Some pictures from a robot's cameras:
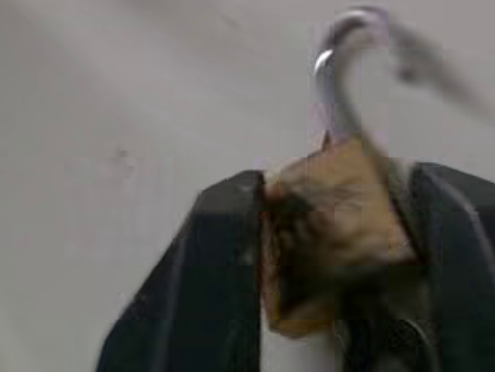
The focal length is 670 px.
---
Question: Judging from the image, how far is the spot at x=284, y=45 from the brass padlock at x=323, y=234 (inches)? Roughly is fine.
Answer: The Euclidean distance from the spot at x=284, y=45 to the brass padlock at x=323, y=234 measures 2 in.

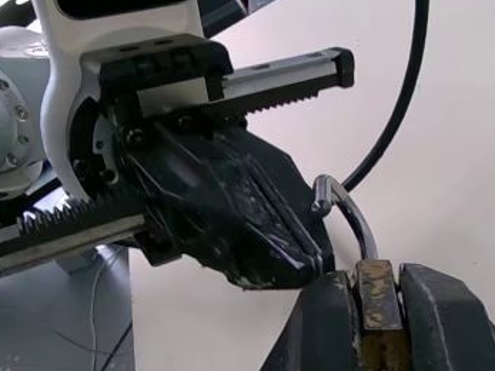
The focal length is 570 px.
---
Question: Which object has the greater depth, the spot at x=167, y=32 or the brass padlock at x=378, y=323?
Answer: When the spot at x=167, y=32 and the brass padlock at x=378, y=323 are compared by camera distance, the farther is the spot at x=167, y=32.

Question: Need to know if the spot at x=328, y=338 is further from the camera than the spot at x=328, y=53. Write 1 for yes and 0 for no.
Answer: 0

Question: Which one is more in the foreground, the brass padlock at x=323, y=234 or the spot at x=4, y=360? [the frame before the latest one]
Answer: Weighing the brass padlock at x=323, y=234 against the spot at x=4, y=360 for camera distance, the nearer is the brass padlock at x=323, y=234.

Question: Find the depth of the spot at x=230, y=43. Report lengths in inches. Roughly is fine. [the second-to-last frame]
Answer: The spot at x=230, y=43 has a depth from the camera of 5 in.

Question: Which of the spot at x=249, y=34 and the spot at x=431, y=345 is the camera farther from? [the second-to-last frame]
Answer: Out of the spot at x=249, y=34 and the spot at x=431, y=345, the one further from the camera is the spot at x=249, y=34.

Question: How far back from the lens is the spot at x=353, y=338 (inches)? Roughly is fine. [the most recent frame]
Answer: From where the picture was taken, the spot at x=353, y=338 is about 3 in away.

